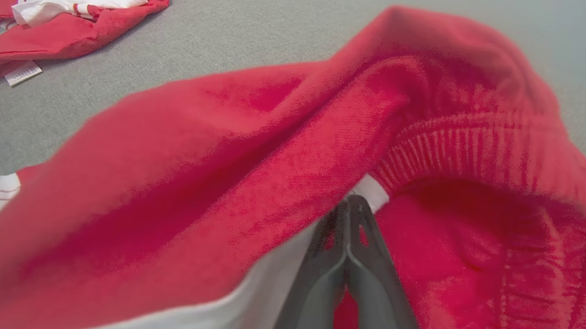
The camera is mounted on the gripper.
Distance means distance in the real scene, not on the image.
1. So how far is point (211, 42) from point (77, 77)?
4 inches
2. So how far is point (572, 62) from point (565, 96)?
14 inches
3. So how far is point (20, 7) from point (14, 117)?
5 inches
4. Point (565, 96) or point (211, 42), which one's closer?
point (565, 96)
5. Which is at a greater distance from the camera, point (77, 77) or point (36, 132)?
point (77, 77)
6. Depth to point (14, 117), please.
10 inches
